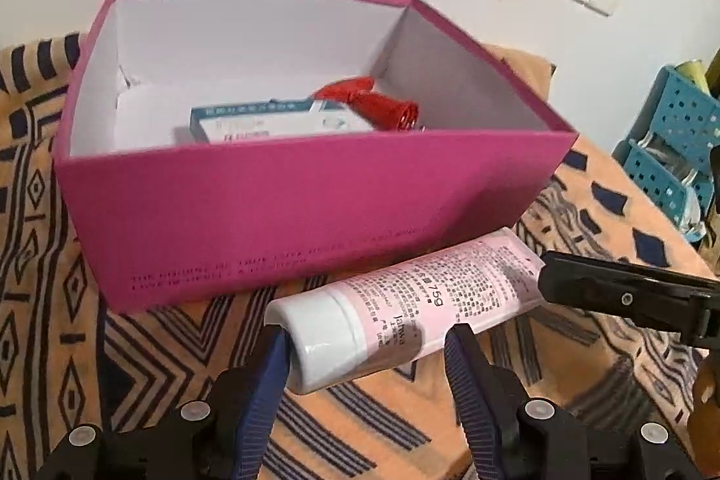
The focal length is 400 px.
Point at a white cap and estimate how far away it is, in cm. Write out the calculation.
Position in the image: (321, 324)
Edge pixels: (301, 294), (334, 383)
Apparent size = √((334 - 301)² + (383 - 294)²) = 95 px
Actual size ≈ 2.9 cm
Distance from the camera = focal length · actual size / apparent size = 400 · 2.9 / 95 = 12.2 cm
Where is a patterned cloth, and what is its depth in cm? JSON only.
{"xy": [379, 444], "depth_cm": 17.6}
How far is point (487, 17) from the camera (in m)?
0.46
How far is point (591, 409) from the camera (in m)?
0.21
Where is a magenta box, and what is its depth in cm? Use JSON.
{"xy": [173, 217], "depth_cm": 15.2}
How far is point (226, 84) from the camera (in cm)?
34.6
